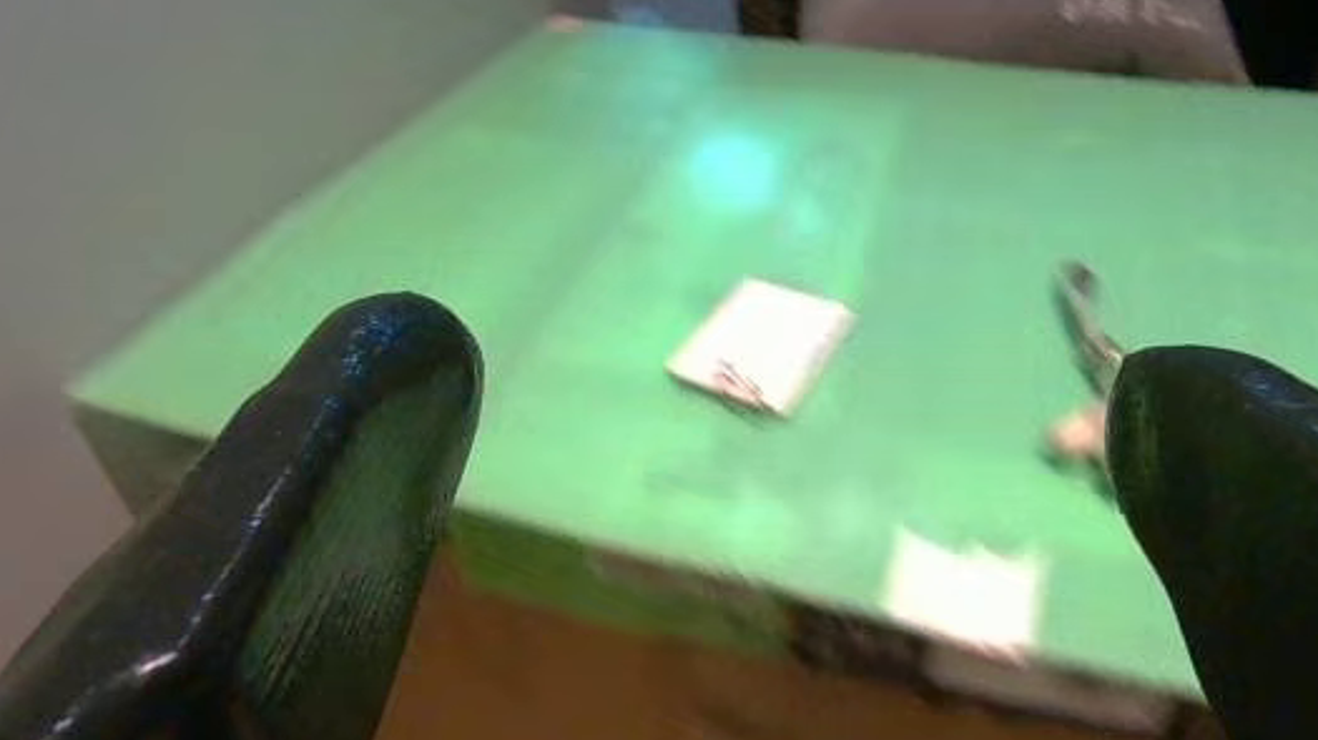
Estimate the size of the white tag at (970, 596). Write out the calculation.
Physical size ≈ 4.7 cm
Edges: (888, 580), (1038, 610)
Size in pixels = √((1038 - 888)² + (610 - 580)²) = 153 px
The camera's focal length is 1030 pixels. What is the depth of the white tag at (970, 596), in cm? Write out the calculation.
Depth = focal length × physical size / size in pixels = 1030 × 4.7 / 153 = 31.6 cm
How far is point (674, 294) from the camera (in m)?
0.467
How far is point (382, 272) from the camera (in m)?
0.485
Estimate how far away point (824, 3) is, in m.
0.922
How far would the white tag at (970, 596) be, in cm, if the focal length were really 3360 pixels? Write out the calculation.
Depth = focal length × physical size / size in pixels = 3360 × 4.7 / 153 = 103.2 cm
